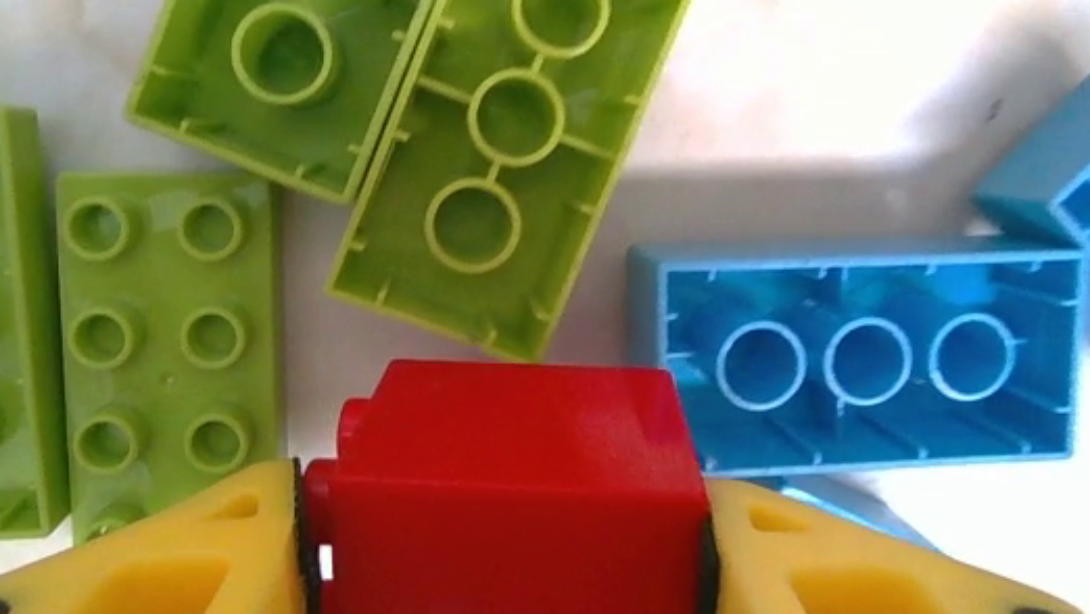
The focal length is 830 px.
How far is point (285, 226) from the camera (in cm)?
13.2
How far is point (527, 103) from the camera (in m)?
0.12
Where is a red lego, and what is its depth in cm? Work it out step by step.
Pixel: (508, 514)
Opposite edges: (312, 537), (704, 537)
Apparent size = 704 - 312 = 392 px
Physical size ≈ 3.8 cm
Distance from the camera = focal length × physical size / apparent size = 830 × 3.8 / 392 = 8.0 cm
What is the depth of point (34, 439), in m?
0.12
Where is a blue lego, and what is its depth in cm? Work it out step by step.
Pixel: (819, 358)
Opposite edges: (637, 362), (1075, 353)
Apparent size = √((1075 - 637)² + (362 - 353)²) = 438 px
Physical size ≈ 6.5 cm
Distance from the camera = focal length × physical size / apparent size = 830 × 6.5 / 438 = 12.3 cm
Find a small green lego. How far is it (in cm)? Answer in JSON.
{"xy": [287, 36], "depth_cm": 11.4}
